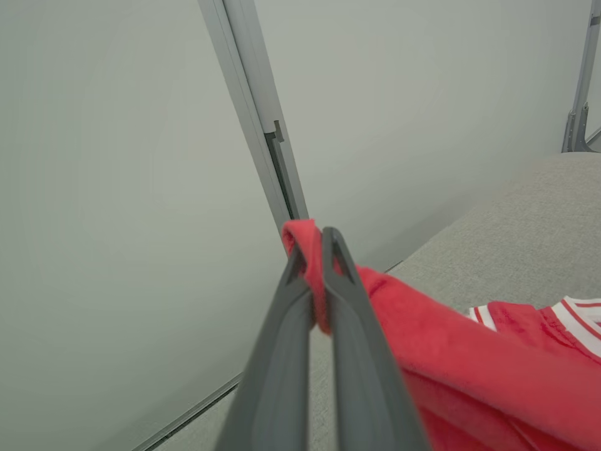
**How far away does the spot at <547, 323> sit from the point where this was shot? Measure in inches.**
Roughly 9.2 in.

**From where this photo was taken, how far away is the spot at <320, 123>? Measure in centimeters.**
Roughly 48.8 cm.

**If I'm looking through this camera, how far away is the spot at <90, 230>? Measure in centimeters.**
Roughly 39.0 cm.

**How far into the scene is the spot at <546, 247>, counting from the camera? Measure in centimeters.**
Roughly 30.8 cm.

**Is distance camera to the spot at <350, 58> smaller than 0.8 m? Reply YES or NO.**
YES.

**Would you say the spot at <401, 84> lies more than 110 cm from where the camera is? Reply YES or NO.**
NO.

